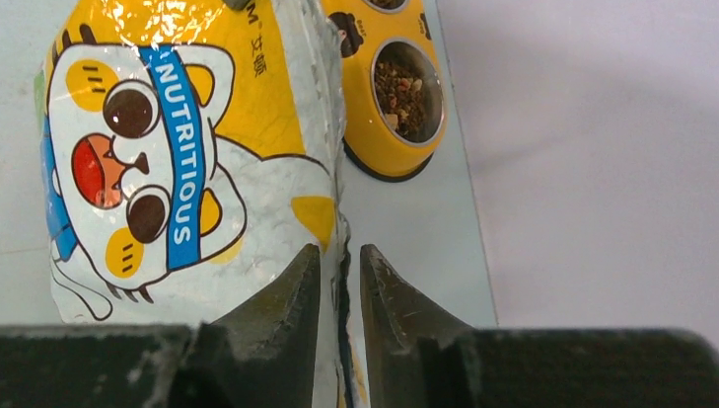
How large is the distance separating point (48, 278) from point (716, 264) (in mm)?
668

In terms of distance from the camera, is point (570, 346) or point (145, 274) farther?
point (145, 274)

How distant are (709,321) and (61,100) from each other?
66.4cm

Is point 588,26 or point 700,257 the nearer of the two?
point 700,257

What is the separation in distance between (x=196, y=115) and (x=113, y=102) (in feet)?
0.129

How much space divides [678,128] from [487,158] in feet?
0.798

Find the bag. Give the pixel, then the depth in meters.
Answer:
[175,160], 0.185 meters

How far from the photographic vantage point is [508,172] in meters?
0.663

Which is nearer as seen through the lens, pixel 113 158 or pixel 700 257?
pixel 113 158

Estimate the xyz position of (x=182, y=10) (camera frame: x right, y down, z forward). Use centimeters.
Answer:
(-7.7, -8.4, 18.0)

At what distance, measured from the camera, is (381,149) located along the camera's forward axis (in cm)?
51.5

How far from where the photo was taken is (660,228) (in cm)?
53.5

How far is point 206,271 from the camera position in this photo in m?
0.179

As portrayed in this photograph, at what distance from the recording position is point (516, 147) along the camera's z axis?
64.7 centimetres

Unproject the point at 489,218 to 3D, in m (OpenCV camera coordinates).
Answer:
(0.209, 0.024, 0.695)

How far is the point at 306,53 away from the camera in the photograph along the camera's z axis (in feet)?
0.548

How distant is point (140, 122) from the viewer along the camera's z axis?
0.185m

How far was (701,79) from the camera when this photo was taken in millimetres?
487
